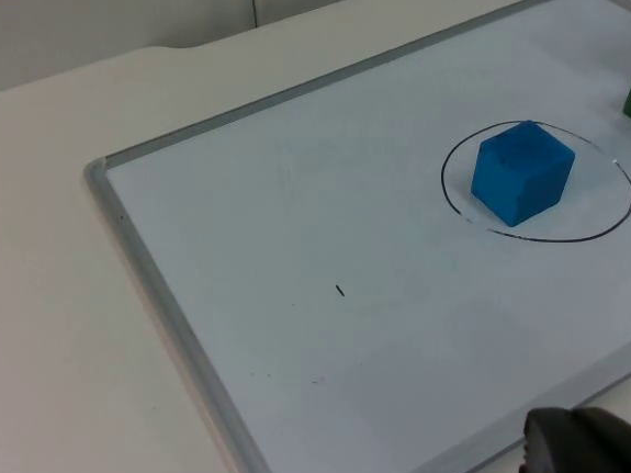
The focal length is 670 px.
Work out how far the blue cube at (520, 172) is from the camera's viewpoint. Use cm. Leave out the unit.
48.2

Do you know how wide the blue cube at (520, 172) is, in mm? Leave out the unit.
74

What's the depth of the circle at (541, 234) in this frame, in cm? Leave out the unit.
51.1

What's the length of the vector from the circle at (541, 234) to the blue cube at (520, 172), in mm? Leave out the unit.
57

